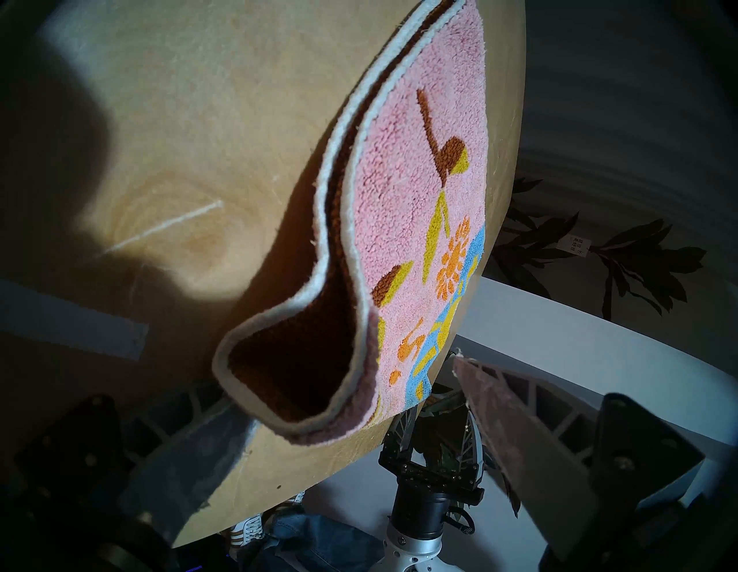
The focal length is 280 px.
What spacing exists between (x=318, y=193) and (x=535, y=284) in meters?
1.32

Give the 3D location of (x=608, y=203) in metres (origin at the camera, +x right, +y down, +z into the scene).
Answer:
(1.064, -0.353, 1.057)

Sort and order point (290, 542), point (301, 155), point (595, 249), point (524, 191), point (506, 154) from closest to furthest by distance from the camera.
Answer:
point (301, 155), point (506, 154), point (290, 542), point (595, 249), point (524, 191)

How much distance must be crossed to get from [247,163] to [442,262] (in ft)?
0.69

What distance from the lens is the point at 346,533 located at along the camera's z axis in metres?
0.79

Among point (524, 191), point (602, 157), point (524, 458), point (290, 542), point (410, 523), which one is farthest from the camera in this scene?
point (524, 191)

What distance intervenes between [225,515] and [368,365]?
0.13m

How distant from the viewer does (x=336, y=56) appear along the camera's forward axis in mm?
88

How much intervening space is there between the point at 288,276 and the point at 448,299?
10.03 inches

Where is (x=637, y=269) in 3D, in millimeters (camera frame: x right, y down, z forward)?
(1089, -58, 940)

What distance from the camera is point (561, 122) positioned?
872 millimetres

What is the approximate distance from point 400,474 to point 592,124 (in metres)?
1.18

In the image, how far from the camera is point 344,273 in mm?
98

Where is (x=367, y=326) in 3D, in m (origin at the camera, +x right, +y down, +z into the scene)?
(0.001, 0.013, 0.089)

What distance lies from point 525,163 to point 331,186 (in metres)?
1.34

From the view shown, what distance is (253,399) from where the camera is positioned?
7.4cm

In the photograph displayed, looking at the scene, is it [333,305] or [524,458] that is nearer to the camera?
[524,458]

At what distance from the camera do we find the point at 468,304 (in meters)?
0.64

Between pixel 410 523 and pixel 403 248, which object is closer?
pixel 403 248

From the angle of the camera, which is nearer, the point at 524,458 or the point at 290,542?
the point at 524,458

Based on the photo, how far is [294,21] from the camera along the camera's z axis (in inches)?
2.74

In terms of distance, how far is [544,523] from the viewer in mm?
57

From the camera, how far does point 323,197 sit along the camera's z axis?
101mm
